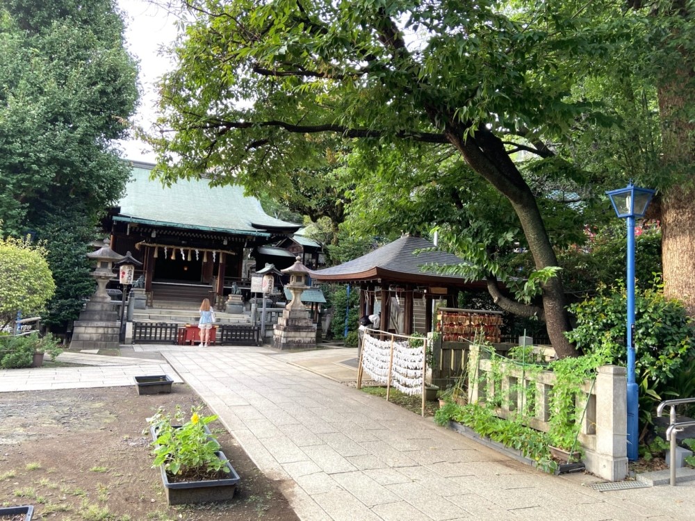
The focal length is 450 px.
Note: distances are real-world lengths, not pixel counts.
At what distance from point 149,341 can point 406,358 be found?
1225 cm

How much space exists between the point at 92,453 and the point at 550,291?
19.2ft

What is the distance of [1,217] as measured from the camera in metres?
14.3

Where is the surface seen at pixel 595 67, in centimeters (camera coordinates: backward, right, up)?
(-642, 353, 275)

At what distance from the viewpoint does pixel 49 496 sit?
12.1ft

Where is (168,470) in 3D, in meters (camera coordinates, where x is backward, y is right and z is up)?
(-3.89, -1.54, -1.81)

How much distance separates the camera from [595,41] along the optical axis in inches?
224

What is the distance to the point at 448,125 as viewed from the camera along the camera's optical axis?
19.4ft

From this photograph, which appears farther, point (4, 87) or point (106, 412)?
point (4, 87)

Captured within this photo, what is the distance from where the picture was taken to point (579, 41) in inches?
208

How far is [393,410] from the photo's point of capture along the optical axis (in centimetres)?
729

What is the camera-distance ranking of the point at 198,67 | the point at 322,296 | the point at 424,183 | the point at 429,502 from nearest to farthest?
the point at 429,502 → the point at 198,67 → the point at 424,183 → the point at 322,296

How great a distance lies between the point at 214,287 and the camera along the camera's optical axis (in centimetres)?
2438

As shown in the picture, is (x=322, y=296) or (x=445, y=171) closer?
(x=445, y=171)

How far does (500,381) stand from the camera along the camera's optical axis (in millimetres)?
6059

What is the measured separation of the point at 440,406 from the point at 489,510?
3.26 m

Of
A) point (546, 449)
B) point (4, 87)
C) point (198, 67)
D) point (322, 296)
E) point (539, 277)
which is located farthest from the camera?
point (322, 296)

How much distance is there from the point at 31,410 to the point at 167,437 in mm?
3953

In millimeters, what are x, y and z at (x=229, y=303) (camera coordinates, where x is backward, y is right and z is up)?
(-22734, -5953, -2182)

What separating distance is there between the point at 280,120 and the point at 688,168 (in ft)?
20.1

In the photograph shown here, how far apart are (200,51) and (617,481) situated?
25.3 ft

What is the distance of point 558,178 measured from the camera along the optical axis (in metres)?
7.66

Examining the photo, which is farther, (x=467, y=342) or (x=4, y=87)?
(x=4, y=87)
